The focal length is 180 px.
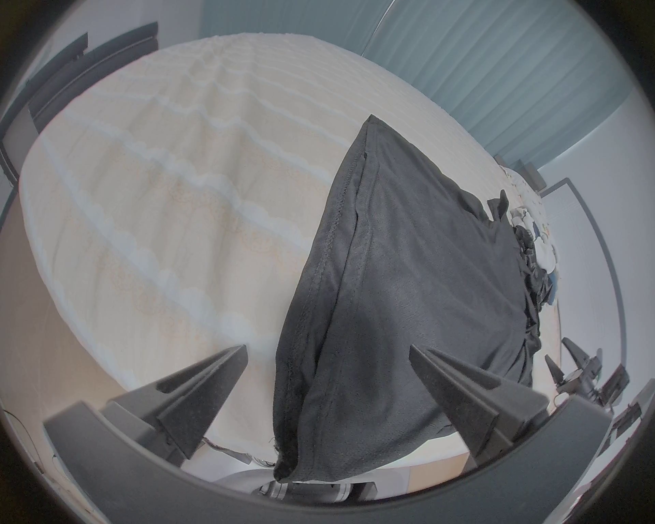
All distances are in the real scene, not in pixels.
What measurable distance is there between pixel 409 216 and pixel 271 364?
0.19 m

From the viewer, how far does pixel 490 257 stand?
24.0cm

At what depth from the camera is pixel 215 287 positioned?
99mm

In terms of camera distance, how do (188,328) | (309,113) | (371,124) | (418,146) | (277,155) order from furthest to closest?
(418,146) → (371,124) → (309,113) → (277,155) → (188,328)

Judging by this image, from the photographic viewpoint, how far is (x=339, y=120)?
0.705 ft

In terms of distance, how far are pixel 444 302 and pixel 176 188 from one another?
0.27 m

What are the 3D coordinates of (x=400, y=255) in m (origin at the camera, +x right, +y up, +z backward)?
(0.068, 0.006, -0.158)

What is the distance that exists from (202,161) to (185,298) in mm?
114

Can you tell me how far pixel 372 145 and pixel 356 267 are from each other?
0.18 m

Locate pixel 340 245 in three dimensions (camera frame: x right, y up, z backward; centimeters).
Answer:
(1.1, 1.3, -13.9)

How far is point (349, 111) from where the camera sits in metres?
0.24

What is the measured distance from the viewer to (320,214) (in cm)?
14.4

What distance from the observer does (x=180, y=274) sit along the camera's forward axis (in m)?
0.09

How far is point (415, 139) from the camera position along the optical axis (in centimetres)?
29.2

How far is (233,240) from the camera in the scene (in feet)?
0.37

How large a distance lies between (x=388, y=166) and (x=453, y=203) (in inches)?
5.26

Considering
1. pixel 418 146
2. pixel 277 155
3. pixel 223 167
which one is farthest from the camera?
pixel 418 146

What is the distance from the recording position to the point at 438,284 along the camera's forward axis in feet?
0.55

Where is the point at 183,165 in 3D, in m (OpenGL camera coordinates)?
(-0.122, 0.082, -0.113)

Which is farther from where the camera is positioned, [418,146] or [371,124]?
[418,146]

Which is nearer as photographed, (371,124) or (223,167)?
(223,167)

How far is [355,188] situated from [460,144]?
0.65 metres
